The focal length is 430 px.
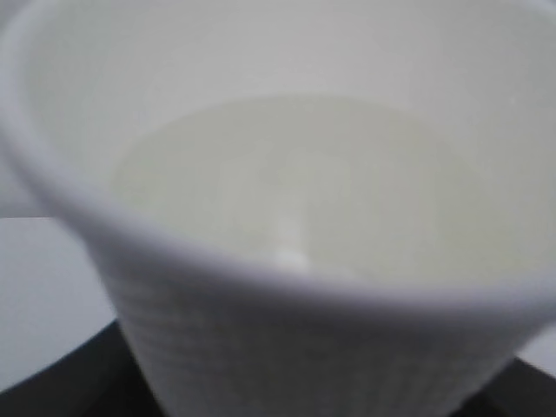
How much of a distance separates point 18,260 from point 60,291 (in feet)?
0.206

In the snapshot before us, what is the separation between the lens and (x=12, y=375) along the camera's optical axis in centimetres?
27.7

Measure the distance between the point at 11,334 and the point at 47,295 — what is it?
38 millimetres

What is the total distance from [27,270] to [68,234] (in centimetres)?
4.8

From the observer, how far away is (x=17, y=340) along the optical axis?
300mm

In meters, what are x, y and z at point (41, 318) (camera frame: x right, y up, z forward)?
(-0.174, -0.091, 0.316)

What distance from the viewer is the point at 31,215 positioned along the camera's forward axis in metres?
0.441

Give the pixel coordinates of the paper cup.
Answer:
(295,340)

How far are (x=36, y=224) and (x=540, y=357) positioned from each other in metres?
0.434

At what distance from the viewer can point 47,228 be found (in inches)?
16.05

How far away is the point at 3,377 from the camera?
0.276 meters

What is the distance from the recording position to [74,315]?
31.9cm

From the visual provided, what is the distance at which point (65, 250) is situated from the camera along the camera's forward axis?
1.251 ft

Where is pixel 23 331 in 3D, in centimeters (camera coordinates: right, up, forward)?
(-18.1, -9.7, 30.7)

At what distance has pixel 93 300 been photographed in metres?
0.332
